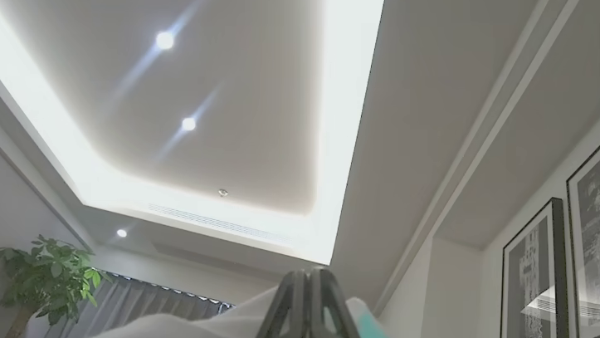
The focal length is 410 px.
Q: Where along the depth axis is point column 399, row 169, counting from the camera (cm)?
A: ~234.0 cm
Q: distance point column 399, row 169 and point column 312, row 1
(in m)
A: ~0.960 m
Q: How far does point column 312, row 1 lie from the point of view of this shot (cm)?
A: ~198.4 cm
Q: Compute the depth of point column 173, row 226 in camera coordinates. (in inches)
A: ~146.1 in
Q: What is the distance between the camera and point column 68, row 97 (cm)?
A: ~301.6 cm
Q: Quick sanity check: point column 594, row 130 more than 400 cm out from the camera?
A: no
